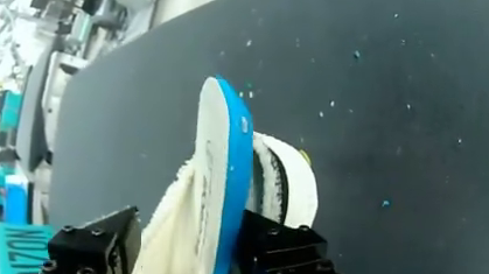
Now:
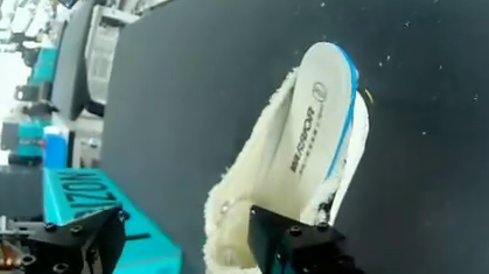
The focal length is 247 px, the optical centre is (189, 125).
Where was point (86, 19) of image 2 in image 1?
[45, 66]
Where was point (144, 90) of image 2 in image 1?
[80, 147]
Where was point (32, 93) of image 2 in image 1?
[0, 138]
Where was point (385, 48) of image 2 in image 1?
[328, 91]
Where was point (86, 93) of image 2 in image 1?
[44, 143]
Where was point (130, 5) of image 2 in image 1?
[93, 51]
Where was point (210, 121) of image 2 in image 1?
[133, 187]
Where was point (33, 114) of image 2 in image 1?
[1, 160]
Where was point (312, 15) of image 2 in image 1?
[235, 59]
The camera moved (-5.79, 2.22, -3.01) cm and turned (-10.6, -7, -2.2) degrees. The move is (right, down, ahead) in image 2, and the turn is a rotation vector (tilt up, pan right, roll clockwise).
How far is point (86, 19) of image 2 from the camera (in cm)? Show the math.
Same point in image 1: (45, 66)
Lens distortion: too large to triangulate
Depth ≈ 111.4 cm
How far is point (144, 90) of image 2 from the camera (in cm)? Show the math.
Same point in image 1: (80, 147)
Lens distortion: too large to triangulate
Depth ≈ 46.9 cm
